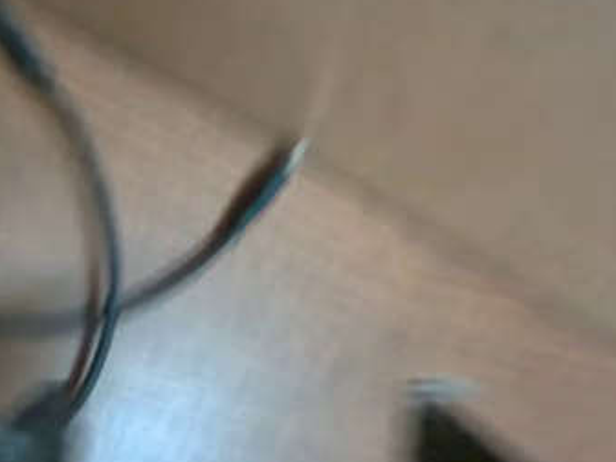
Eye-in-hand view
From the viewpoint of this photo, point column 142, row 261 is 0.21 m away.
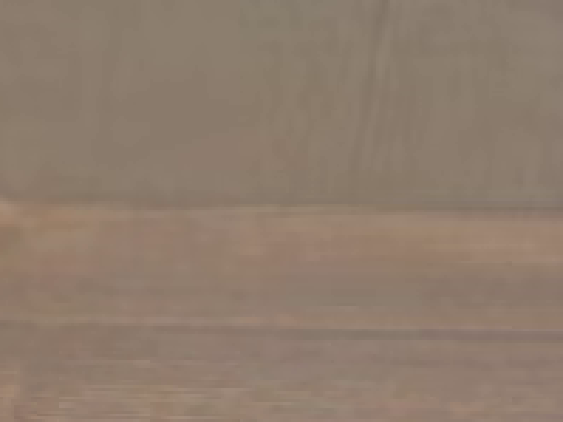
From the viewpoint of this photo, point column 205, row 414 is 0.41 m away.
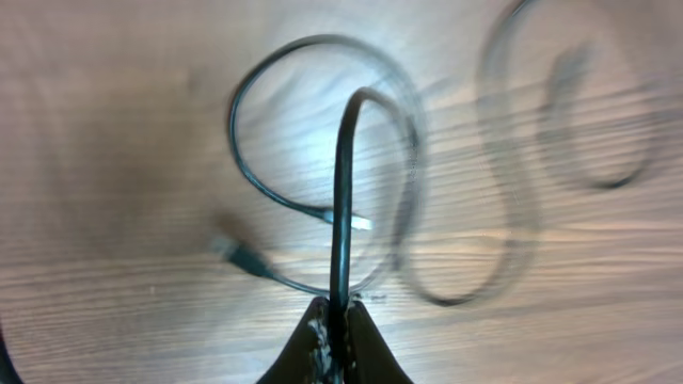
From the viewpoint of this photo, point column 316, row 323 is 0.08 m away.
